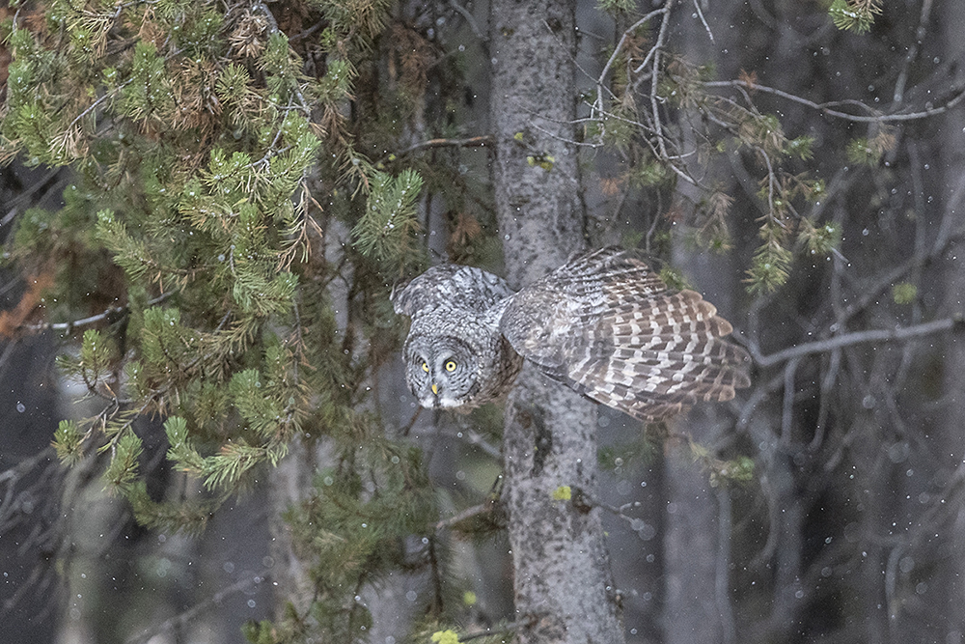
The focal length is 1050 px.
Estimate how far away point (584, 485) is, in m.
2.142
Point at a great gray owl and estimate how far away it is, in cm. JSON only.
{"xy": [568, 335], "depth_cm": 208.2}
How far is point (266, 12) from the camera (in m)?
2.108
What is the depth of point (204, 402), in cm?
218.7
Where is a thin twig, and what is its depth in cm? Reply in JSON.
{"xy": [857, 341], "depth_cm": 233.4}
